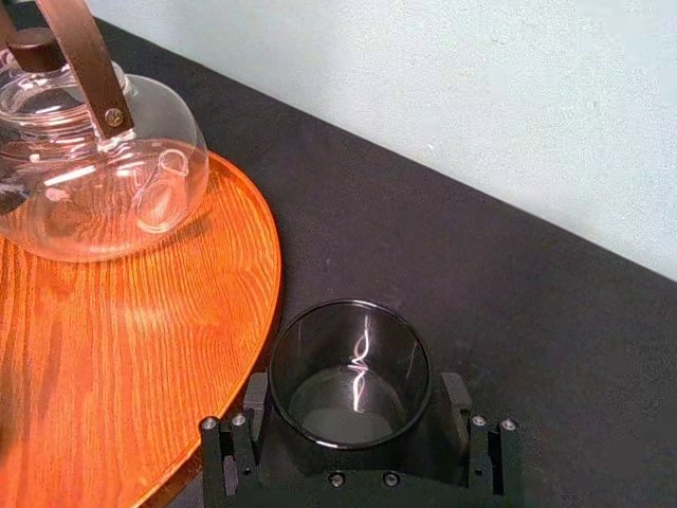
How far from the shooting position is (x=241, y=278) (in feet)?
0.896

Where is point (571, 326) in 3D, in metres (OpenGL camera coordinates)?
(0.142, -0.041, -0.254)

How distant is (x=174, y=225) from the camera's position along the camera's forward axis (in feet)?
0.890

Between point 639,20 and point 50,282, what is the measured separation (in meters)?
0.378

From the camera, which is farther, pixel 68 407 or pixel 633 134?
pixel 633 134

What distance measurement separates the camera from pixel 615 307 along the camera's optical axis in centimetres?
26.3

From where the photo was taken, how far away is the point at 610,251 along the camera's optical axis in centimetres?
29.5

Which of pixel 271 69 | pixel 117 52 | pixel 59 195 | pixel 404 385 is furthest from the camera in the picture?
pixel 117 52

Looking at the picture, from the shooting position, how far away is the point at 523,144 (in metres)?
0.297

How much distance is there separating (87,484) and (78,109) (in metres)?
0.195

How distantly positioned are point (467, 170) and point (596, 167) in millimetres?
95

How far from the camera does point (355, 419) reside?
19.9cm

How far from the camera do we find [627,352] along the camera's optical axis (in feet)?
0.792

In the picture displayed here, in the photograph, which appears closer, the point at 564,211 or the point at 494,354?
the point at 494,354

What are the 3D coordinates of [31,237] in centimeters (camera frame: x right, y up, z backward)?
(-19.0, 1.4, -25.4)

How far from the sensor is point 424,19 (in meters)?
0.291

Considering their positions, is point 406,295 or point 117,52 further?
point 117,52

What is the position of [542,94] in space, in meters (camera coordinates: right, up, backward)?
(0.131, 0.108, -0.269)

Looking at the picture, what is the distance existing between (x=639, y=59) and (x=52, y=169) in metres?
0.332

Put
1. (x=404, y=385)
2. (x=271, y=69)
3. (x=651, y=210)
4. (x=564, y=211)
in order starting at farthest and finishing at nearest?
(x=271, y=69), (x=564, y=211), (x=651, y=210), (x=404, y=385)

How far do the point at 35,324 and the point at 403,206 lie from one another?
26.0cm

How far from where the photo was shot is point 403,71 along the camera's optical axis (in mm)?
326
